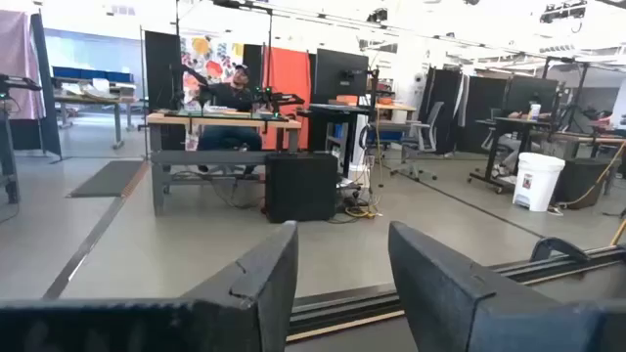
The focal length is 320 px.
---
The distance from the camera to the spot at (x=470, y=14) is 4.83 metres.
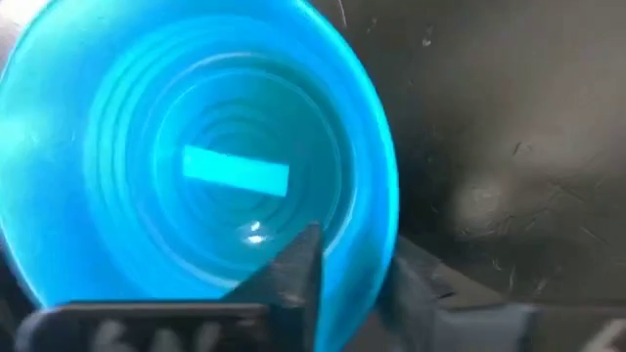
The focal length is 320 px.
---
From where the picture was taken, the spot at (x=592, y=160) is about 0.10 metres away.
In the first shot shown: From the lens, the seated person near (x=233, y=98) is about 2.68 metres away.
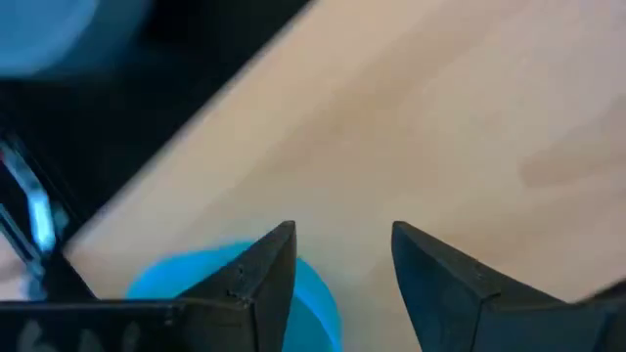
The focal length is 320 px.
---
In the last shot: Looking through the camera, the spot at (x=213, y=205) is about 0.19 metres away.
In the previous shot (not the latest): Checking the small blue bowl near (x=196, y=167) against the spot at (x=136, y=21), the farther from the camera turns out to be the small blue bowl near (x=196, y=167).
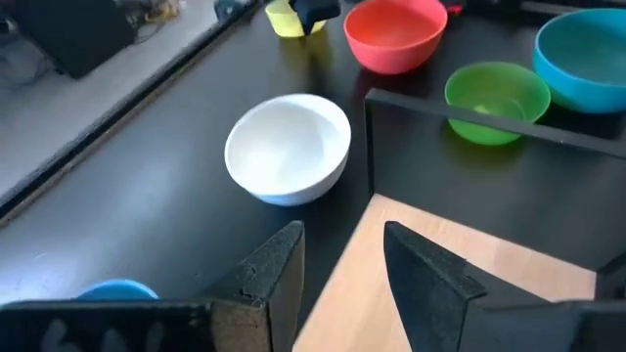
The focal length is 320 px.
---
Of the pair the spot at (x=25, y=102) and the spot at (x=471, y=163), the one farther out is the spot at (x=25, y=102).
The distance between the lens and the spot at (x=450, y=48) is 0.52 metres.
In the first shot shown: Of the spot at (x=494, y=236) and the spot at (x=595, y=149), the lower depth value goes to the spot at (x=494, y=236).
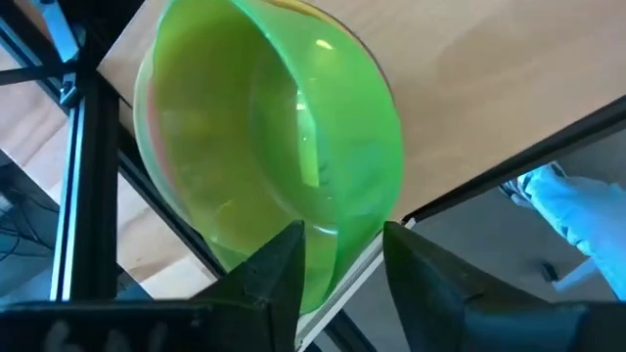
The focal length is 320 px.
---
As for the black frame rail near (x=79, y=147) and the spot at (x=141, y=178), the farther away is the spot at (x=141, y=178).
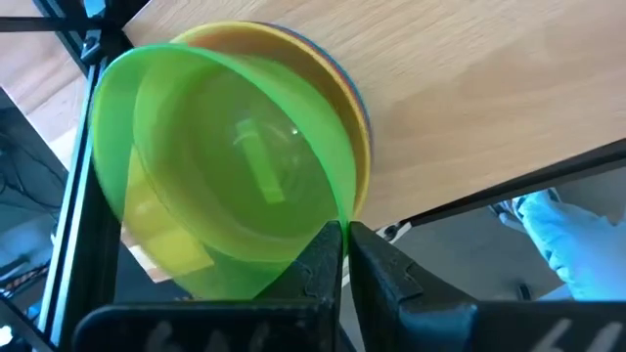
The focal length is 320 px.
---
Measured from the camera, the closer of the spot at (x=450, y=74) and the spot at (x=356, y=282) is the spot at (x=356, y=282).
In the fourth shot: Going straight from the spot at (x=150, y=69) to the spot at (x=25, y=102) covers 0.96 metres.
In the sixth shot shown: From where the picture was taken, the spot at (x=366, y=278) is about 0.08 metres away.
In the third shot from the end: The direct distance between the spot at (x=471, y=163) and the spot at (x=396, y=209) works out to 0.14 metres.
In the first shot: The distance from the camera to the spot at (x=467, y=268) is 0.07 metres.
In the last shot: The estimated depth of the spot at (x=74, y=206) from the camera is 0.15 metres.
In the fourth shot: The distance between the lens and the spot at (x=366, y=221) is 0.32 metres.
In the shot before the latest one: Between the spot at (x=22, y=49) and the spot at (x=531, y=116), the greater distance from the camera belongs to the spot at (x=22, y=49).
